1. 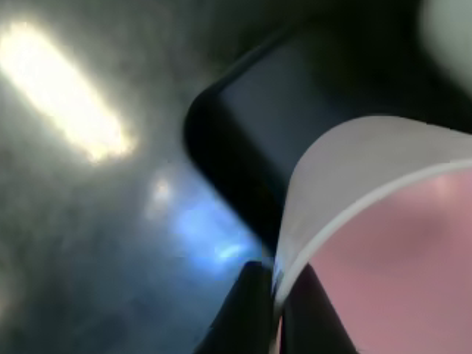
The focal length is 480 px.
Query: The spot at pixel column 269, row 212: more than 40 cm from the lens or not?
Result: no
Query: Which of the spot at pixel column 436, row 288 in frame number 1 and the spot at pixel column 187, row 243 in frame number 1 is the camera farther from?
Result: the spot at pixel column 187, row 243 in frame number 1
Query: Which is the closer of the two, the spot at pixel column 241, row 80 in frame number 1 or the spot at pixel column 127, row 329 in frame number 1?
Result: the spot at pixel column 241, row 80 in frame number 1
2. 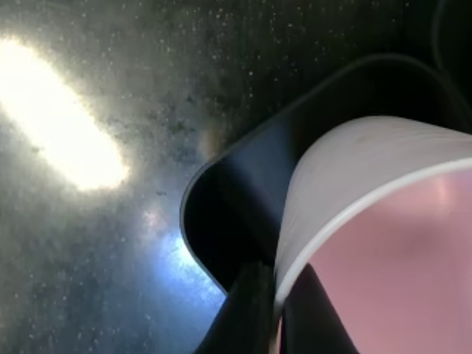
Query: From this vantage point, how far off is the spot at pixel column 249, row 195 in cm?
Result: 18.4 cm
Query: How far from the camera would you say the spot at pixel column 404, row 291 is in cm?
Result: 14.5 cm
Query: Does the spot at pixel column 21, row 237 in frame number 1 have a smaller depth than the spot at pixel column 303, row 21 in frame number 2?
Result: no
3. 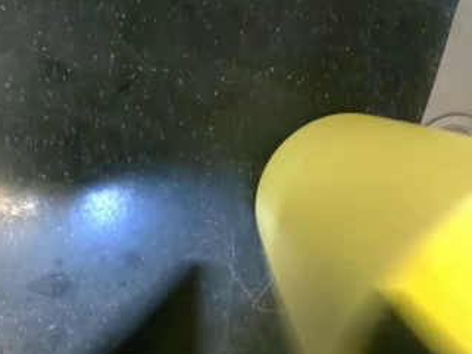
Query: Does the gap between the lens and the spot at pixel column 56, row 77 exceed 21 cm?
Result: no
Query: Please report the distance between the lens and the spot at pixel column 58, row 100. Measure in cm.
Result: 12.3 cm
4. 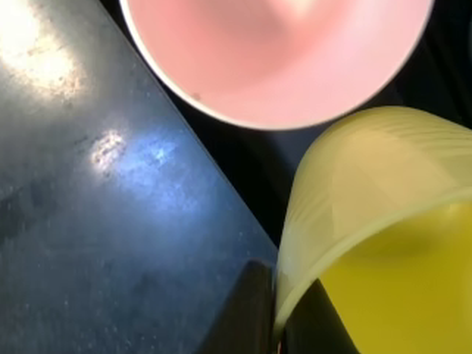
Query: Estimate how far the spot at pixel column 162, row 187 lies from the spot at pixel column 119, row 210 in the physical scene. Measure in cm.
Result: 2.3 cm
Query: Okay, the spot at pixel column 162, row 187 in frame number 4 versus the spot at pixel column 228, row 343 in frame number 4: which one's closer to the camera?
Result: the spot at pixel column 228, row 343 in frame number 4
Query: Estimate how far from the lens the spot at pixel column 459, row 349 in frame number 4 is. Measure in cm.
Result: 12.4 cm
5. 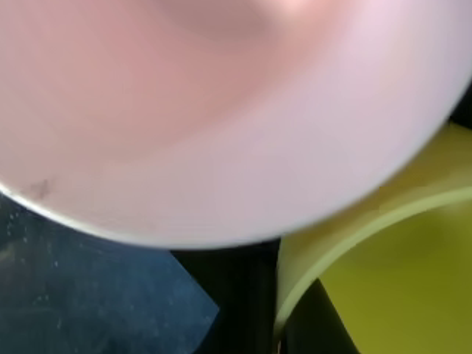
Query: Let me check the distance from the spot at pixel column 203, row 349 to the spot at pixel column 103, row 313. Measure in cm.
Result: 12.5 cm
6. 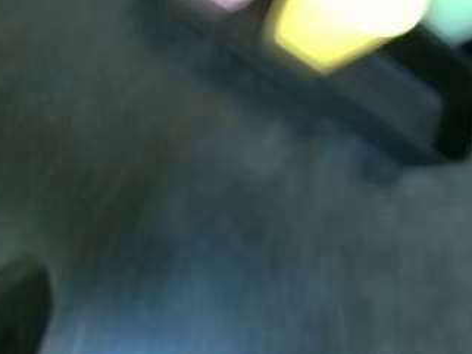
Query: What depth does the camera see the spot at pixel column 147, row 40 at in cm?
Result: 31.1 cm
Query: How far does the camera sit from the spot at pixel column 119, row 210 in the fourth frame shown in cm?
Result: 22.3 cm
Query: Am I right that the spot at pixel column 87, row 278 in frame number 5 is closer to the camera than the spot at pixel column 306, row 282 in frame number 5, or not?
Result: no
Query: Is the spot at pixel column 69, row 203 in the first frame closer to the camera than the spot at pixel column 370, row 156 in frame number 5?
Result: no
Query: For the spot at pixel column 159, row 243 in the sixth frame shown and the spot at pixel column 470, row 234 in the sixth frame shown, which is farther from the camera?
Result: the spot at pixel column 470, row 234 in the sixth frame shown
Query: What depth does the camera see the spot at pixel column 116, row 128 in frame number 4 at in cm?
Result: 20.8 cm
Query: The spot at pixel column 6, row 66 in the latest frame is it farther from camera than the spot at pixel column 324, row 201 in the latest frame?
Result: no
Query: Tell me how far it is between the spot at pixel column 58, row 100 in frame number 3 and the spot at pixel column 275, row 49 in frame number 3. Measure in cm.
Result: 6.2 cm
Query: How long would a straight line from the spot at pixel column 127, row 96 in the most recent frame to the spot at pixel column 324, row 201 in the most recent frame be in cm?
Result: 14.8 cm
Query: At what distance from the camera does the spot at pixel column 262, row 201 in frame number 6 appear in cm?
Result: 31.1 cm
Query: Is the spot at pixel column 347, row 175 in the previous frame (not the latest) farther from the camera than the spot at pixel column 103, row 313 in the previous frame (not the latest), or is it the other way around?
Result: the spot at pixel column 103, row 313 in the previous frame (not the latest)
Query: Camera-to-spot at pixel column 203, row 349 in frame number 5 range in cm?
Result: 6.8 cm
